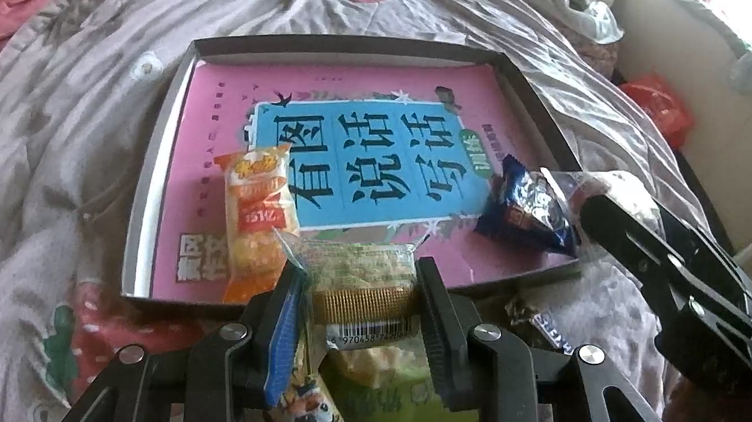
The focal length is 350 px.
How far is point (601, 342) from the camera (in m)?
0.18
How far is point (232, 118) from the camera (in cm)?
25.2
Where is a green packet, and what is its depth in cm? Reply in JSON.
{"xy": [401, 415], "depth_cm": 12.9}
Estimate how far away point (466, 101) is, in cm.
30.5
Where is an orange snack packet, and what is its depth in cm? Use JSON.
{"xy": [259, 199], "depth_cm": 18.2}
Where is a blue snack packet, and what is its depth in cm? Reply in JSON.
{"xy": [524, 210], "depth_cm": 20.9}
